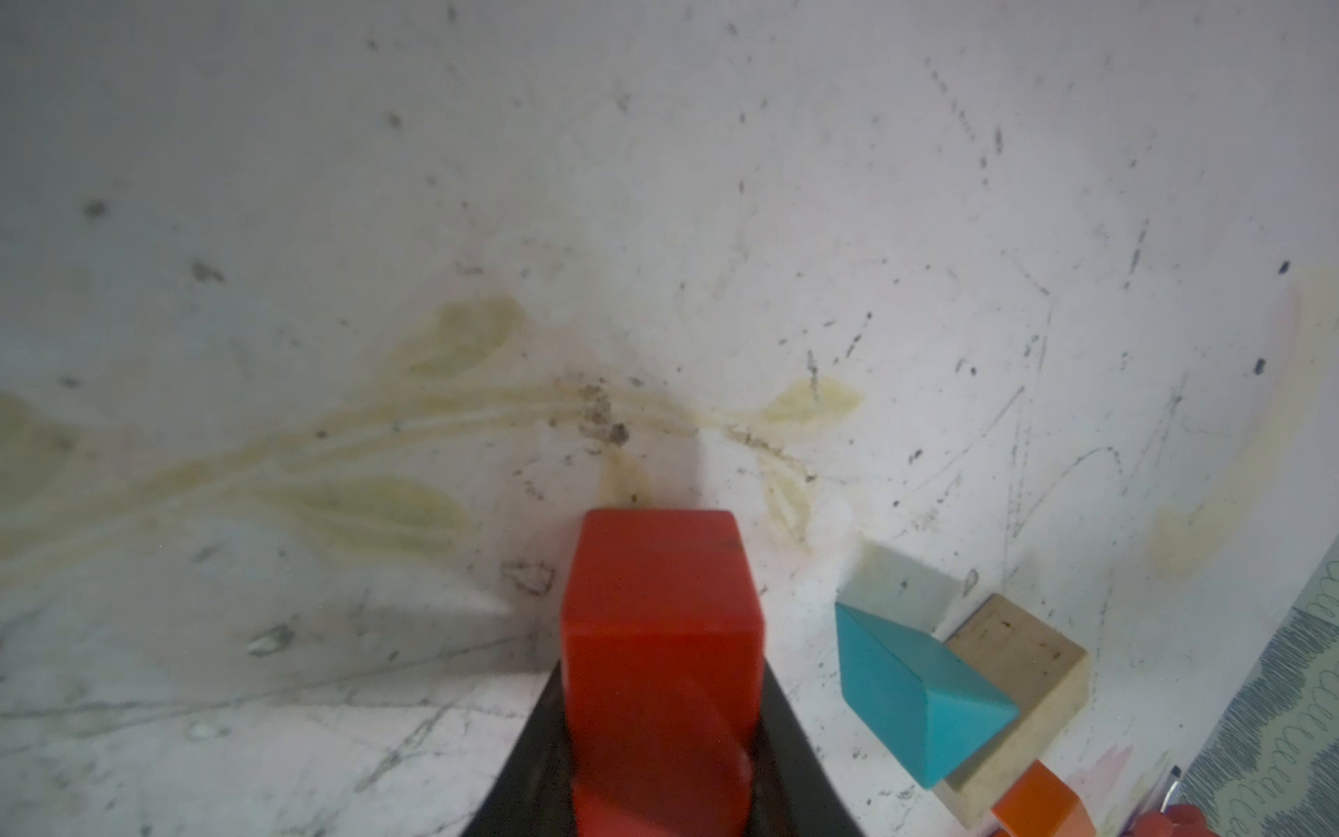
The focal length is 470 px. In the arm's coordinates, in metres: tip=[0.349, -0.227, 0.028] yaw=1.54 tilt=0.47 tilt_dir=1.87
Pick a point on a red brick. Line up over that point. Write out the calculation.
Red brick: at (664, 637)
Spot straight below the gripper: (661, 675)
Error right in the picture ≈ -0.009 m
Error up in the picture ≈ 0.028 m
Picture right, in the arm's axes = (cos(yaw), sin(yaw)) = (cos(1.54), sin(1.54)) = (0.031, 1.000)
Picture up, in the arm's axes = (-sin(yaw), cos(yaw)) = (-1.000, 0.031)
Move = error right × picture right + error up × picture up = -0.009 × (0.031, 1.000) + 0.028 × (-1.000, 0.031) = (-0.028, -0.008) m
New position = tip + move = (0.349, -0.227) + (-0.028, -0.008) = (0.321, -0.235) m
Distance to move = √((-0.028)² + (-0.008)²) = 0.029 m
Lined up before moving (within 0.02 m)? 0.029 ≥ 0.02, so no
